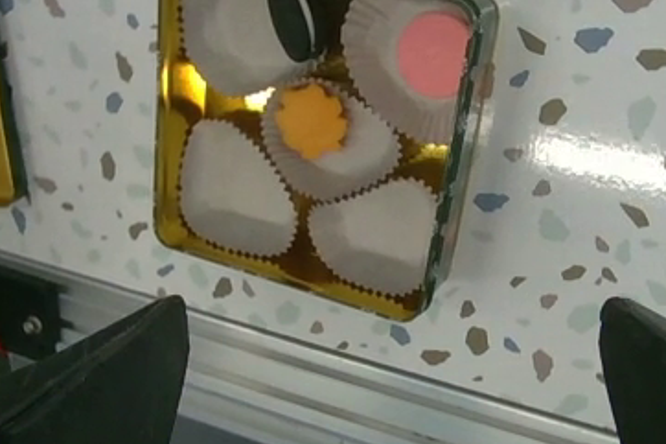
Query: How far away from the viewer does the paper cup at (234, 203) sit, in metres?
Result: 0.452
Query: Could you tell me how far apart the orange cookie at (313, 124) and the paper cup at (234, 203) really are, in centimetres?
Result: 8.3
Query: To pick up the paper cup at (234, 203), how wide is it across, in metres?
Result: 0.079
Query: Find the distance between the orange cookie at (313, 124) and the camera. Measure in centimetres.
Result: 40.7
